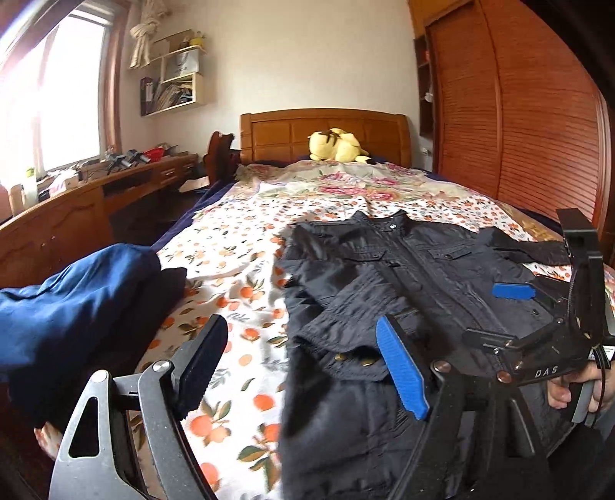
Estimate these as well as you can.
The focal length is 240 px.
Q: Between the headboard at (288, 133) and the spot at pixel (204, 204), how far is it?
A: 1.080 m.
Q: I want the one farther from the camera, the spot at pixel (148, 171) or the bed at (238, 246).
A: The spot at pixel (148, 171).
